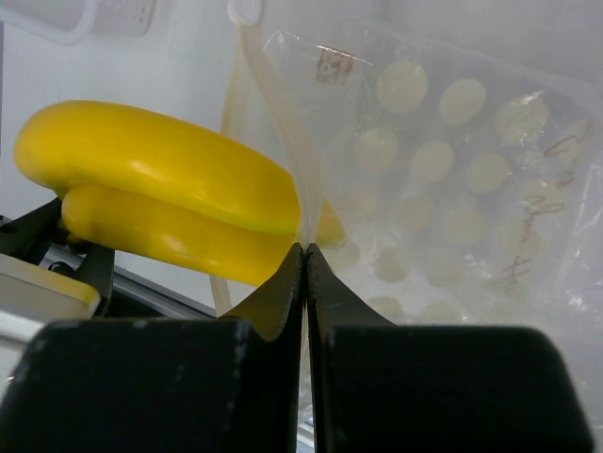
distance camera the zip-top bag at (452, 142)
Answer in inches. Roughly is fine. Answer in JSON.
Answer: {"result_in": 13}
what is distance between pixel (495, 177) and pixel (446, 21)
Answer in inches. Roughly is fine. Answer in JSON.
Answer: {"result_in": 6}
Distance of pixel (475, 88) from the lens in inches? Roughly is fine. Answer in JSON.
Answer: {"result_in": 12}
